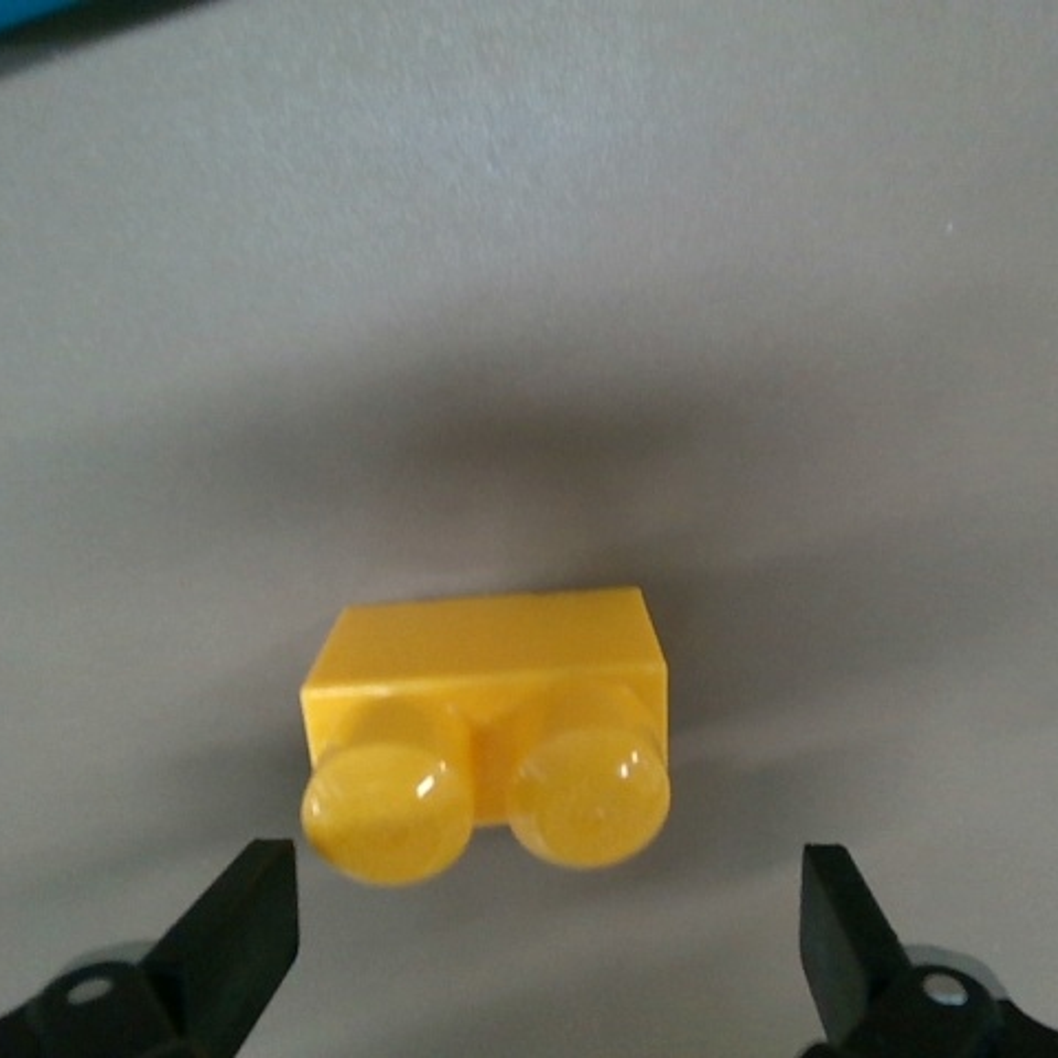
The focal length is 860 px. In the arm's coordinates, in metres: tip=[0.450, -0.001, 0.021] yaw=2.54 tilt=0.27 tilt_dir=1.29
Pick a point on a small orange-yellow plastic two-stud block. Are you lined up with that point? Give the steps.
Small orange-yellow plastic two-stud block: at (459, 715)
Going straight down, the gripper lands at: (548, 772)
Offset right in the image ~ -0.014 m
Offset up in the image ~ 0.038 m
Image right, in the arm's axes = (cos(yaw), sin(yaw)) = (cos(2.54), sin(2.54)) = (-0.824, 0.566)
Image up, in the arm's axes = (-sin(yaw), cos(yaw)) = (-0.566, -0.824)
Move = offset right * image right + offset up * image up = -0.014 * (-0.824, 0.566) + 0.038 * (-0.566, -0.824) = (-0.010, -0.039) m
Goal = tip + move = (0.450, -0.001) + (-0.010, -0.039) = (0.440, -0.040) m
Length of the move = sqrt((-0.010)**2 + (-0.039)**2) = 0.040 m
Lined up (within 0.02 m)? 0.040 >= 0.02, so no
